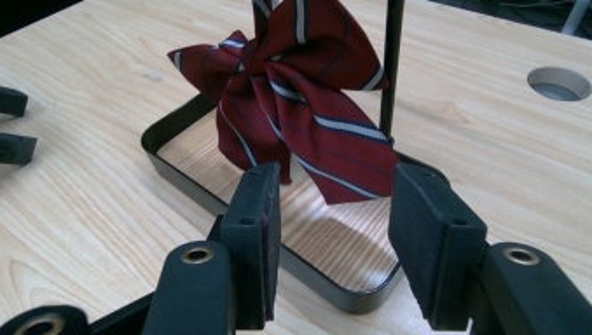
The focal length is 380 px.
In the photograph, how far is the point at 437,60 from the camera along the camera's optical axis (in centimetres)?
35.5

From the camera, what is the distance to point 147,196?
27.2cm

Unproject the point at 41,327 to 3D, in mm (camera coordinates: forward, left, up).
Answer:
(57, 39, -25)

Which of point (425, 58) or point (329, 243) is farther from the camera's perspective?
point (425, 58)

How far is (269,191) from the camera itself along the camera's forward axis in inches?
3.55

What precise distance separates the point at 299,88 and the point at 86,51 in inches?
13.58

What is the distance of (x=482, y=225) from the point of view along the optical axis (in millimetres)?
73

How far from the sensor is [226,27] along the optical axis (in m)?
0.430

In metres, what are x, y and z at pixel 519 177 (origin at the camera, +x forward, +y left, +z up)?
(0.256, -0.154, -0.007)

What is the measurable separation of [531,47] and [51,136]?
441mm

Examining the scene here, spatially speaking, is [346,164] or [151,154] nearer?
[346,164]

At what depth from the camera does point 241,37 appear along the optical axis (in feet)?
0.663

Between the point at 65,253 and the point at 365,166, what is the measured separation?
20.1cm

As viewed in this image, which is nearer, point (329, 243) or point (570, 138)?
point (329, 243)

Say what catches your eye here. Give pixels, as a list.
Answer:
- bow tie [302, 95]

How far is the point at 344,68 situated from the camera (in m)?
0.165

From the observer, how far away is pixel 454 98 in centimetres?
31.7

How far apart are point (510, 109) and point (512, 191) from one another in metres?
0.088
